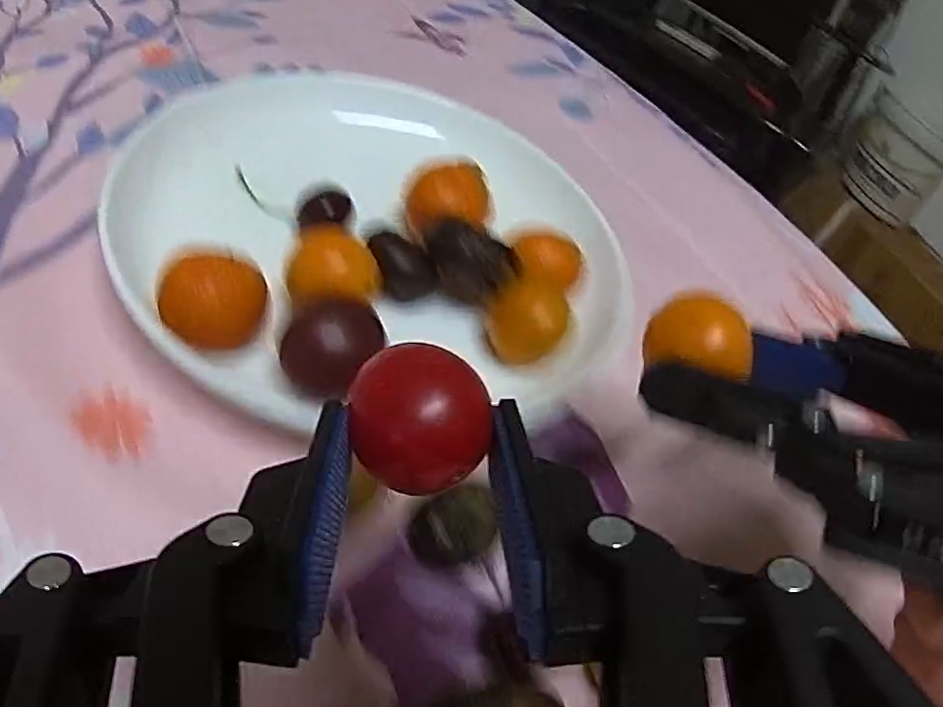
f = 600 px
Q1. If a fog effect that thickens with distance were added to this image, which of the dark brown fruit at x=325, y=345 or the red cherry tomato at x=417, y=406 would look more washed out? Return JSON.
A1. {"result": "the dark brown fruit"}

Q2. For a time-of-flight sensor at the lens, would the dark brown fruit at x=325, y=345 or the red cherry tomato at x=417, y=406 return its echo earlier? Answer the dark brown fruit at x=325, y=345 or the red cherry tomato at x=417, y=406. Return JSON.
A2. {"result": "the red cherry tomato"}

